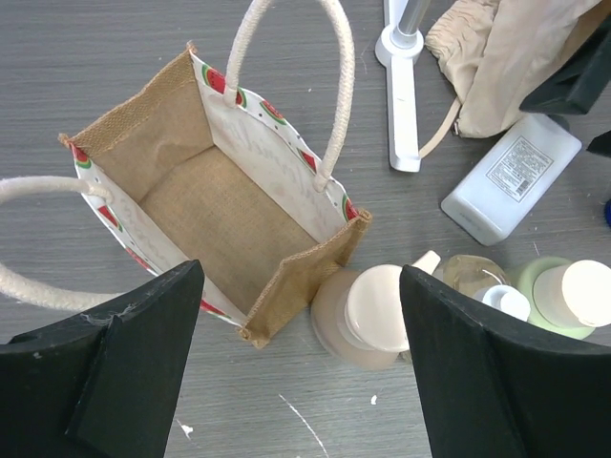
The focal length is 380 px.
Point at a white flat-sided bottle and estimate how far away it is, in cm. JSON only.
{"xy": [497, 195], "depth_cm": 40.2}
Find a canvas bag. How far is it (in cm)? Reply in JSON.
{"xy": [194, 171], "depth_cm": 44.1}
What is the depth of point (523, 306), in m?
0.228
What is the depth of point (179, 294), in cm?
12.4
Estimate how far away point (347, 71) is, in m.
0.224
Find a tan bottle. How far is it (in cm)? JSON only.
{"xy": [357, 315], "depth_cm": 20.3}
